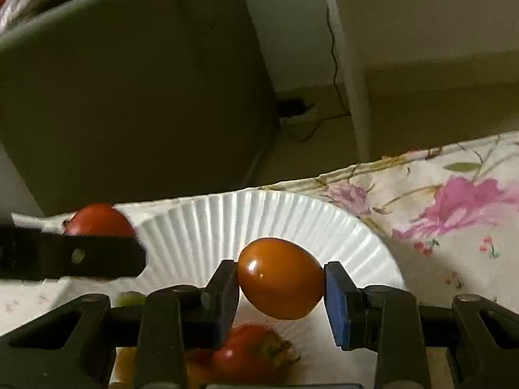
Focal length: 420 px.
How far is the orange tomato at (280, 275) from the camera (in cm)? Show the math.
Real size ≈ 2.7 cm
Edge pixels: (270, 318), (288, 241)
Size in the image = sqrt((288 - 270)^2 + (318 - 241)^2) = 79 px
Distance = focal length * real size / size in the image = 420 * 2.7 / 79 = 14.4 cm
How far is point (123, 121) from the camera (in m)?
0.507
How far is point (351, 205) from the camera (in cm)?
30.5
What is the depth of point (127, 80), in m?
0.519
